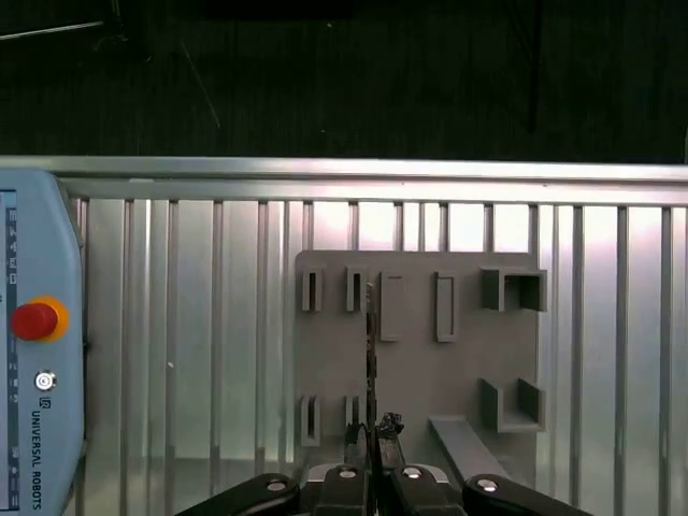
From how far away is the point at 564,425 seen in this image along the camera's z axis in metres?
0.371

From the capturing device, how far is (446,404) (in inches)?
14.28

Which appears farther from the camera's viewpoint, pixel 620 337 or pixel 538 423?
pixel 620 337

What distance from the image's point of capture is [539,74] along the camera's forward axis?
1.120 m

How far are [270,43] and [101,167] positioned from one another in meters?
0.922

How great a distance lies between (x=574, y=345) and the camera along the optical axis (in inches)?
14.59

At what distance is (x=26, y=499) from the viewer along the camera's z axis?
0.339 metres

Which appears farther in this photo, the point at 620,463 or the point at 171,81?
the point at 171,81

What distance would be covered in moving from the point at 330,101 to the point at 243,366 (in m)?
0.927

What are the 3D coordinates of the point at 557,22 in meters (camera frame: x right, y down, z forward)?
(0.587, -0.662, 1.152)

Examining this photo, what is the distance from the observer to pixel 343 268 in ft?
1.193

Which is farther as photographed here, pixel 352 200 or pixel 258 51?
pixel 258 51

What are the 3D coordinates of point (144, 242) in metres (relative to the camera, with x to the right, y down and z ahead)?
(-0.173, -0.019, 0.371)

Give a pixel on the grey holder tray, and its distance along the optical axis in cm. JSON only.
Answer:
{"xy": [462, 344], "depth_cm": 36.3}

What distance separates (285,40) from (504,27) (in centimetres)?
59.5

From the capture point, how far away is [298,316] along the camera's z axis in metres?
0.364

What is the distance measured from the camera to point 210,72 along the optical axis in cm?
113.3

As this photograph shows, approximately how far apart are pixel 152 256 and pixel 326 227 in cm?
15.4
